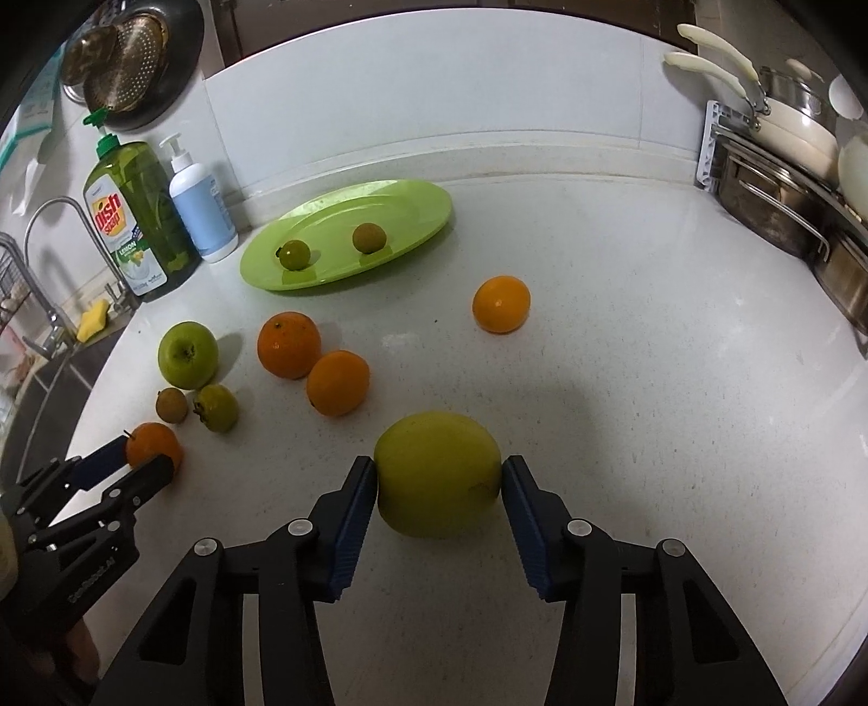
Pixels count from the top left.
On the screen, which way vertically is the green plate at (411, 212) from the yellow-green fruit at (438, 461)? Up or down?
up

Would the gripper, opening to 31 mm, be too small for the yellow-green fruit at (438, 461)? Return a boolean.
true

compared to the green plate at (411, 212), is the yellow-green fruit at (438, 461) closer to or farther from the camera?
closer

